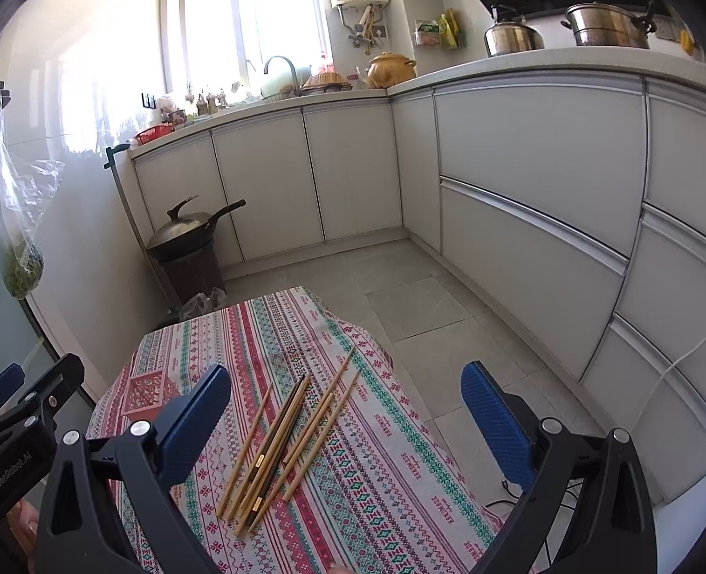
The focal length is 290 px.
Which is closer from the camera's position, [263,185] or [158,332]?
[158,332]

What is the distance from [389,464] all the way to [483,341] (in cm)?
62.1

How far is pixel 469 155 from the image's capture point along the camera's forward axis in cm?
73.8

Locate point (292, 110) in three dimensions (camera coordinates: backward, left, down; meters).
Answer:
(-1.036, 0.253, -0.748)

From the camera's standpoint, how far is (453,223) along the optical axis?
956mm

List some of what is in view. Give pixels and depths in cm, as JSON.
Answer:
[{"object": "sticks", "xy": [283, 437], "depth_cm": 34.7}]

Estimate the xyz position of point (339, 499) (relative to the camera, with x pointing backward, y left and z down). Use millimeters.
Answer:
(-268, 14, 248)

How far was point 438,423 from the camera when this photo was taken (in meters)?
0.605

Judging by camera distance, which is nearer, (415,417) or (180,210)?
(415,417)

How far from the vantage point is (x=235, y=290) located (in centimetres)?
126.2

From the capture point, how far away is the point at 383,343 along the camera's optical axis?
869 mm

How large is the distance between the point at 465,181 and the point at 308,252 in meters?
0.828

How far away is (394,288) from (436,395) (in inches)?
20.75

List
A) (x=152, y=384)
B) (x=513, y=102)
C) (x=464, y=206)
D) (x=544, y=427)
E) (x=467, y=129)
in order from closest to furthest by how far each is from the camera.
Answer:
(x=544, y=427) < (x=152, y=384) < (x=513, y=102) < (x=467, y=129) < (x=464, y=206)

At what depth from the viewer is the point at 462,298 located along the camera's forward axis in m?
1.001

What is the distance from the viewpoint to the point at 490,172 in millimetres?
670

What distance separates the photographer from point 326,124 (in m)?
1.101

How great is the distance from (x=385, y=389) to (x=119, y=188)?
98.9 cm
